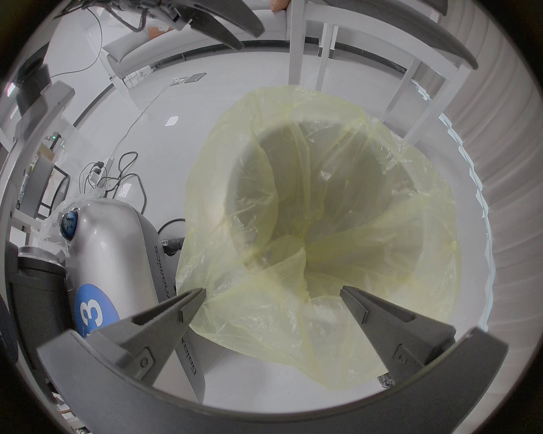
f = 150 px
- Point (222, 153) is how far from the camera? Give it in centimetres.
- 13.9 centimetres.
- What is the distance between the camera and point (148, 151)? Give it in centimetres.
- 47.9 centimetres.
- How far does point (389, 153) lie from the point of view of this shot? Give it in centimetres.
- 14.6 centimetres.
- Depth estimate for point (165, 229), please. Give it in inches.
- 14.6 inches.
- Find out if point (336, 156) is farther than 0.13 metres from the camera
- Yes.
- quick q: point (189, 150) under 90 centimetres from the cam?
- Yes.
